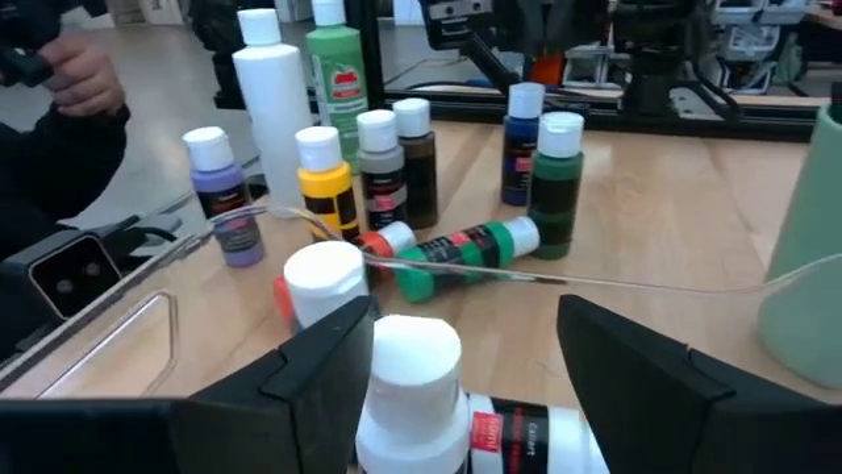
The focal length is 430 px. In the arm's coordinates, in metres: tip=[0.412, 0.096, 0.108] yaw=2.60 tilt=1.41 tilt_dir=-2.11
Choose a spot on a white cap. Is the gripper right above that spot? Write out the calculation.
White cap: at (412, 369)
Going straight down, the gripper lands at: (464, 349)
Gap right in the image: about -0.014 m
Gap up in the image: about -0.006 m
Image right, in the arm's axes = (cos(yaw), sin(yaw)) = (cos(2.60), sin(2.60)) = (-0.857, 0.516)
Image up, in the arm's axes = (-sin(yaw), cos(yaw)) = (-0.516, -0.857)
Move = gap right * image right + gap up * image up = -0.014 * (-0.857, 0.516) + (-0.006) * (-0.516, -0.857) = (0.015, -0.002) m
Goal = tip + move = (0.412, 0.096) + (0.015, -0.002) = (0.427, 0.094) m
Length of the move = sqrt(0.015^2 + (-0.002)^2) = 0.015 m
Lined up (within 0.02 m)? 0.015 < 0.02, so yes
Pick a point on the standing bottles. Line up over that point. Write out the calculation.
Standing bottles: at (382, 166)
Going straight down, the gripper lands at: (464, 349)
Gap right in the image: about -0.040 m
Gap up in the image: about 0.199 m
Image right, in the arm's axes = (cos(yaw), sin(yaw)) = (cos(2.60), sin(2.60)) = (-0.857, 0.516)
Image up, in the arm's axes = (-sin(yaw), cos(yaw)) = (-0.516, -0.857)
Move = gap right * image right + gap up * image up = -0.040 * (-0.857, 0.516) + 0.199 * (-0.516, -0.857) = (-0.068, -0.191) m
Goal = tip + move = (0.412, 0.096) + (-0.068, -0.191) = (0.344, -0.095) m
Length of the move = sqrt((-0.068)^2 + (-0.191)^2) = 0.203 m
Lined up already (within 0.02 m)? 0.203 >= 0.02, so no
